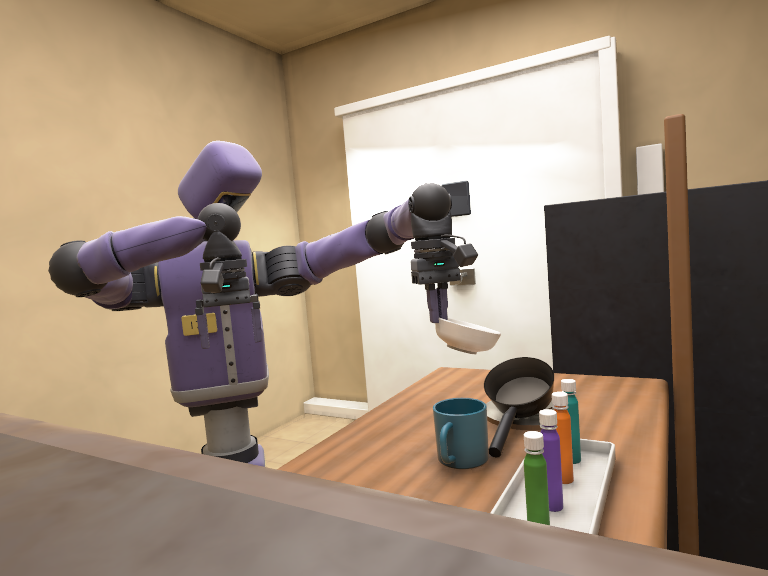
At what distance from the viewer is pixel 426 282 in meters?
0.768

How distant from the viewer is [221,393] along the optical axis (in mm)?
1018

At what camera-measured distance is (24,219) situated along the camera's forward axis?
86.27 inches

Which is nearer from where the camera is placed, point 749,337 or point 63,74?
point 749,337

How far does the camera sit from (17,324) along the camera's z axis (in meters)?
2.156

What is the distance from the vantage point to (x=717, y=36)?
2.386m

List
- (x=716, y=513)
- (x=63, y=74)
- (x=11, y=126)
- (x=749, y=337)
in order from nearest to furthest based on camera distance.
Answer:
(x=749, y=337), (x=716, y=513), (x=11, y=126), (x=63, y=74)

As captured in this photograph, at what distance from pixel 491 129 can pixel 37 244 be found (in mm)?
2335

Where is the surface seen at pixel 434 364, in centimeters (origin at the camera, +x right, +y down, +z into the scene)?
(31.8, 48.2, 312.5)

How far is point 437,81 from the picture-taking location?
2872 millimetres

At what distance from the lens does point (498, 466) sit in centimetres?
80.5

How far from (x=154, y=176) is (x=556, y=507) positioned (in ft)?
8.975

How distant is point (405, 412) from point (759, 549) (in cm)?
100.4

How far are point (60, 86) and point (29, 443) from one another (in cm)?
263.8

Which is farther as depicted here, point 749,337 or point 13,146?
point 13,146

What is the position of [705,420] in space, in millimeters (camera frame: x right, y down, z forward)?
(838, 345, 1292)

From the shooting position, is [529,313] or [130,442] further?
[529,313]

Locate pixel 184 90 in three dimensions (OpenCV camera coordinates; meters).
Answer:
(-1.182, -1.171, 2.938)

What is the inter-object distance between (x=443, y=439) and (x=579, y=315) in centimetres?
81.5

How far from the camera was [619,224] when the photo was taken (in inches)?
52.76

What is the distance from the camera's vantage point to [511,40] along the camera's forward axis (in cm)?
286.1

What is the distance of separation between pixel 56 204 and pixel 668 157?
2.473 m

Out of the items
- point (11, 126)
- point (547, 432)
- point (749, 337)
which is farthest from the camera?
point (11, 126)
